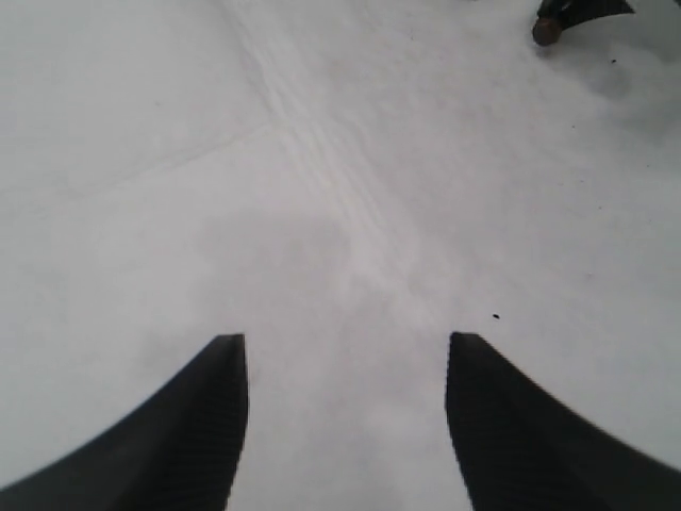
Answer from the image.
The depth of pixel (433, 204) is 36 centimeters.
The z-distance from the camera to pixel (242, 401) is 11 centimeters.
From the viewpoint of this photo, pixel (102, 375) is 31 centimeters away.
